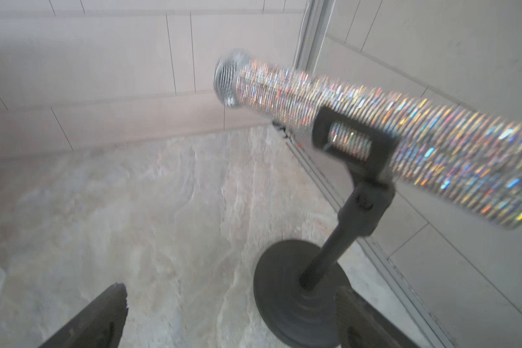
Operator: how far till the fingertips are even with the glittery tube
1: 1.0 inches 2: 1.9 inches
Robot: 1: 1.0 inches
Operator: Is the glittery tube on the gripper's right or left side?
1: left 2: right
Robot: 2: right
